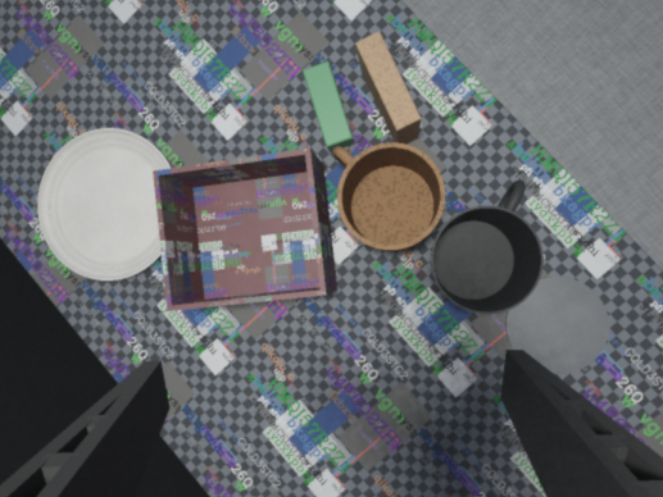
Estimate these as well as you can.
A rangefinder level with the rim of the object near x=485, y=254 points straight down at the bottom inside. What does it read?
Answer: approximately 0.08 m
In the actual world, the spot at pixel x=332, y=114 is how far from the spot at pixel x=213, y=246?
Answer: approximately 0.19 m
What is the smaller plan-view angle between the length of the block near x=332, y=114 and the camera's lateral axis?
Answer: approximately 73 deg
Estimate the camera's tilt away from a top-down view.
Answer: approximately 9 deg
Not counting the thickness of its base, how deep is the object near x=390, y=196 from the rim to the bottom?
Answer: approximately 0.08 m
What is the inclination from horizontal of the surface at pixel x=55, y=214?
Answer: approximately 16 deg
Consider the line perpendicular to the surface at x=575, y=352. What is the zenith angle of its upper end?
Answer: approximately 0 deg
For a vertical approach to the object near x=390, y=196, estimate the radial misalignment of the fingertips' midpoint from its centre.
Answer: approximately 0.09 m
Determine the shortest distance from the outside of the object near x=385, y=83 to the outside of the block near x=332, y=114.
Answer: approximately 0.03 m
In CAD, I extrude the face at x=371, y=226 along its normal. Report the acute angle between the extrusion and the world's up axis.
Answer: approximately 0 deg
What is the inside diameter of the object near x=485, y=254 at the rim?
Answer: approximately 0.09 m
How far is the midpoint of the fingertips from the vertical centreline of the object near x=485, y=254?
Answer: approximately 0.09 m
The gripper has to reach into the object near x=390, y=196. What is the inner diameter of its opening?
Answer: approximately 0.09 m
